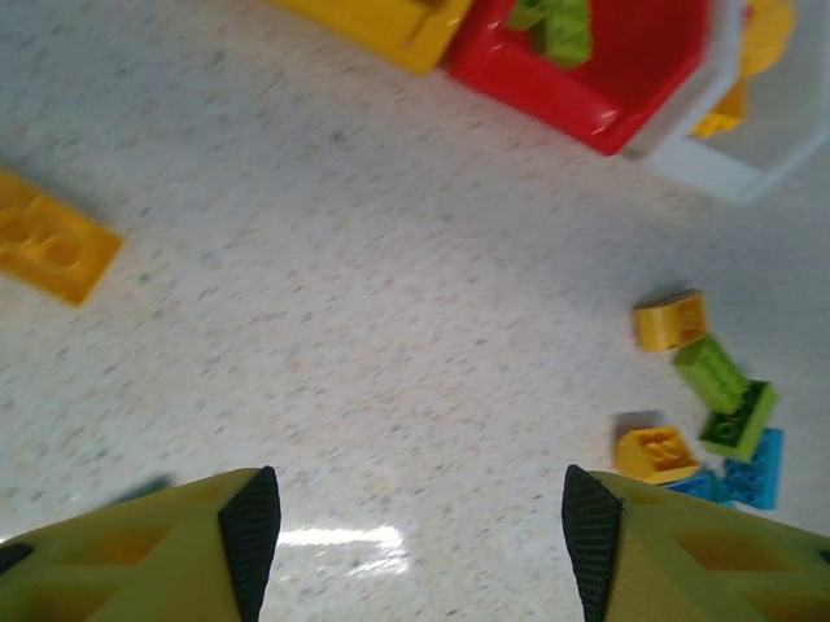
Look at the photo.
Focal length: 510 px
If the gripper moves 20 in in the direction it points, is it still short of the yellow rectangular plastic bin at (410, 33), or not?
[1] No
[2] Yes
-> [1]
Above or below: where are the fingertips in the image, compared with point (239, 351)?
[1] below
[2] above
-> [1]
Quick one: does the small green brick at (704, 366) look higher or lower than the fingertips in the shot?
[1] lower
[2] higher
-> [2]
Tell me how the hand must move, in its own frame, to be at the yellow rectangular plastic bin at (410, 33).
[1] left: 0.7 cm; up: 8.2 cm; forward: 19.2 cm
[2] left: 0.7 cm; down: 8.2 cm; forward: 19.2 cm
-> [1]
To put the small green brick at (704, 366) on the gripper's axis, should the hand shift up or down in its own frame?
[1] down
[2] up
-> [1]
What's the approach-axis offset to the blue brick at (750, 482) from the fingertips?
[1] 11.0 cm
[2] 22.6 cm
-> [2]
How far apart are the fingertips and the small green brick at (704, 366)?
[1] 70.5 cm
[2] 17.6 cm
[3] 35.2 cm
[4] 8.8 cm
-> [3]
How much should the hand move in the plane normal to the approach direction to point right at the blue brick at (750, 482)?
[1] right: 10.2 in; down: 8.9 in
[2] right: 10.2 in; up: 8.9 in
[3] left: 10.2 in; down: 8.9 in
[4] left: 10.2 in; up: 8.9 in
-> [1]
